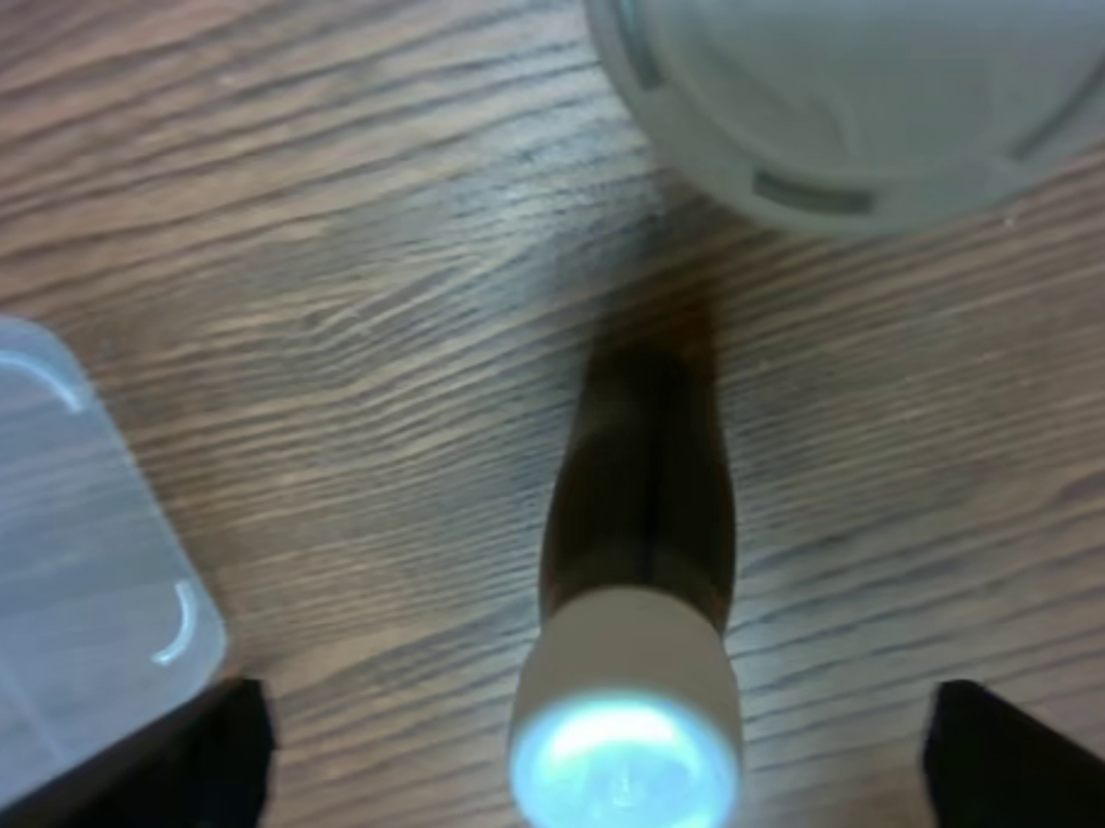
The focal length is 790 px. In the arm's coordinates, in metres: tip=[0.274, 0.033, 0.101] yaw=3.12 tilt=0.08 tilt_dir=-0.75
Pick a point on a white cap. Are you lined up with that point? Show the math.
White cap: at (624, 746)
Going straight down, the gripper lands at: (585, 725)
Offset right in the picture ≈ 0.005 m
Offset up in the picture ≈ -0.001 m
Picture right, in the arm's axes = (cos(yaw), sin(yaw)) = (cos(3.12), sin(3.12)) = (-1.000, 0.022)
Picture up, in the arm's axes = (-sin(yaw), cos(yaw)) = (-0.022, -1.000)
Move = offset right · picture right + offset up · picture up = 0.005 · (-1.000, 0.022) + (-0.001) · (-0.022, -1.000) = (-0.005, 0.001) m
Goal = tip + move = (0.274, 0.033) + (-0.005, 0.001) = (0.269, 0.034) m
Length of the move = √((-0.005)² + 0.001²) = 0.005 m
Lined up (within 0.02 m)? 0.005 < 0.02, so yes
